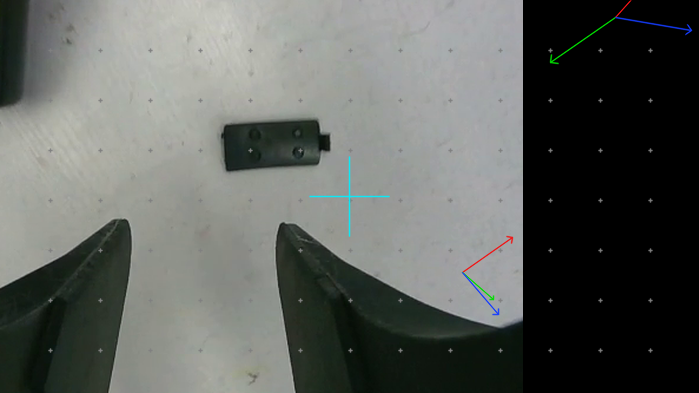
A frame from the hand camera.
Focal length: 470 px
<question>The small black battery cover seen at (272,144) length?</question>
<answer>approximately 62 mm</answer>
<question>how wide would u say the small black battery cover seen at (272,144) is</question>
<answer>approximately 26 mm</answer>
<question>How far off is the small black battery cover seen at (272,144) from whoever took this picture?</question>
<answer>approximately 266 mm</answer>
